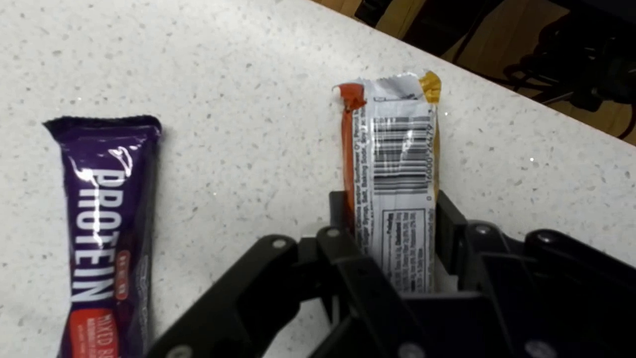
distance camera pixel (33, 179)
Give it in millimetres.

183mm

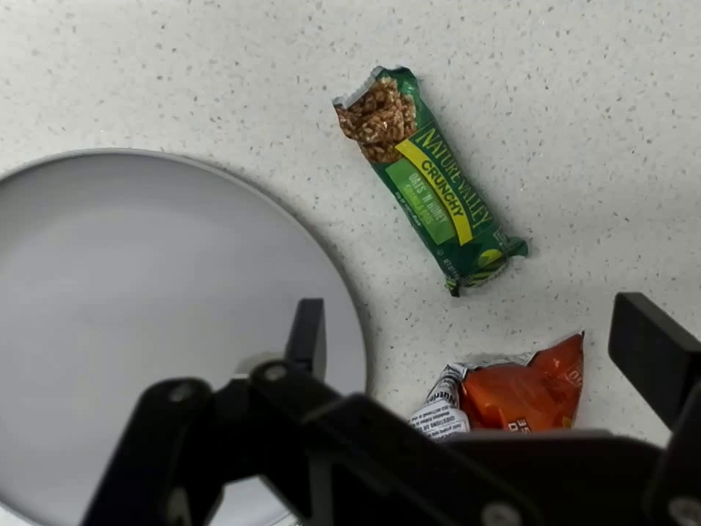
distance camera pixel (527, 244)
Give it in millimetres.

319mm

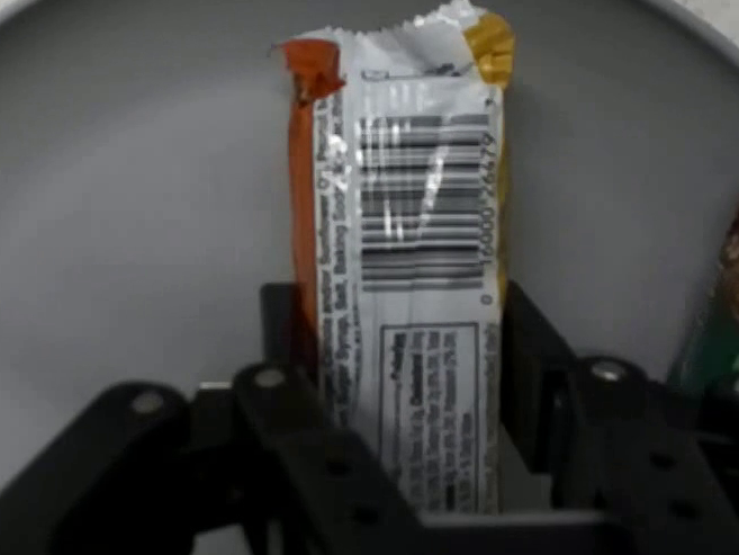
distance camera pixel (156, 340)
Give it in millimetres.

198mm

